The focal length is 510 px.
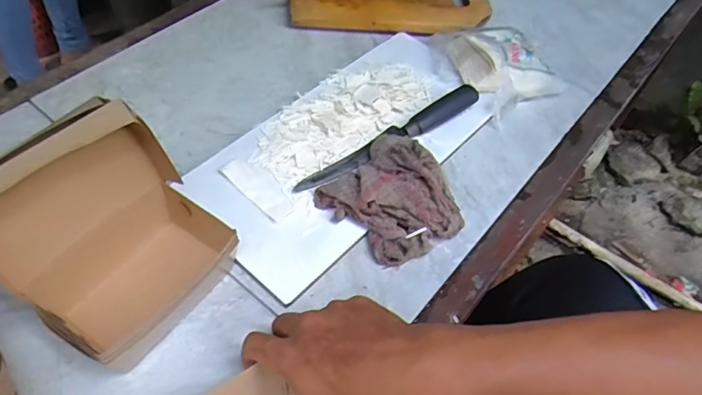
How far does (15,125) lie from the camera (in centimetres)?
57.3

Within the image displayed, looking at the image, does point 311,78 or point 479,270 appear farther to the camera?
point 311,78

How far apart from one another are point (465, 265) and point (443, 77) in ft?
0.87

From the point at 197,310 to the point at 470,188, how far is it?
31.1cm

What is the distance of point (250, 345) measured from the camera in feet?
1.30

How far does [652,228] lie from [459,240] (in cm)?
111.7

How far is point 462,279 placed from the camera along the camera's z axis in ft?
1.65

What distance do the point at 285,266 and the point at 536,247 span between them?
93.8 centimetres

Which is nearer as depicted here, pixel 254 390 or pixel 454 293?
pixel 254 390

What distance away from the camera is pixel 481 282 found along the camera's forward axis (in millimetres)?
502

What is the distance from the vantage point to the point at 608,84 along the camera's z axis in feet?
2.33

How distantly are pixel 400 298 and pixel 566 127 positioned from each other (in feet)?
1.07

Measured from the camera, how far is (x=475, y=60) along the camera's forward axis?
2.128ft

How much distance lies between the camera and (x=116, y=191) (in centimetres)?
43.6

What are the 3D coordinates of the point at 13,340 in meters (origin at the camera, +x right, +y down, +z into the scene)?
(-0.285, 0.121, 0.434)

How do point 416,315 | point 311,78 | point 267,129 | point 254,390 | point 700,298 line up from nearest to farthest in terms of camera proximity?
point 254,390 < point 416,315 < point 267,129 < point 311,78 < point 700,298

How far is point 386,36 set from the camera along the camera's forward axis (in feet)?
2.33

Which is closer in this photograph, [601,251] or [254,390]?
[254,390]

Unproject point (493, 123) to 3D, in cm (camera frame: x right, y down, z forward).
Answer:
(17.4, -8.9, 62.4)

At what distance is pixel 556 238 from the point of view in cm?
132.7

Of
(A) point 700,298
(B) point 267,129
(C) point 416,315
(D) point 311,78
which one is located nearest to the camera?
(C) point 416,315

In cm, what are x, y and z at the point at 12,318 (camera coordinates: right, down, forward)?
(-29.4, 10.5, 44.6)

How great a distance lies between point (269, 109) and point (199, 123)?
8.1 centimetres
